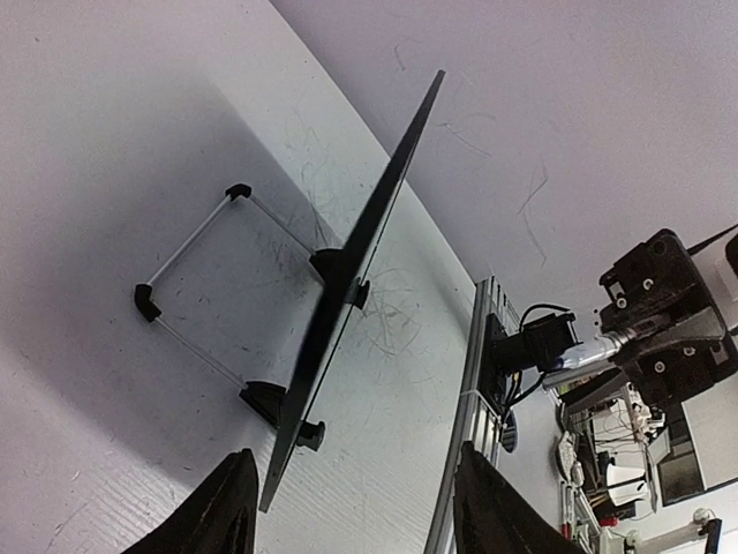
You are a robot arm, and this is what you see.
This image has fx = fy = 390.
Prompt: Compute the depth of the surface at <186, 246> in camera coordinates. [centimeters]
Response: 28.0 cm

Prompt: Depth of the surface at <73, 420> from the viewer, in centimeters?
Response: 16.8 cm

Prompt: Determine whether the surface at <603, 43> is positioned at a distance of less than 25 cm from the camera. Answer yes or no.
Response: no

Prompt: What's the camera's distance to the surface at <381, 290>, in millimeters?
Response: 469 mm

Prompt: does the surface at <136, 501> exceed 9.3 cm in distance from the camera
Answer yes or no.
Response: yes

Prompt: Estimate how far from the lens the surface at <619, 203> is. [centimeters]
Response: 59.9 cm

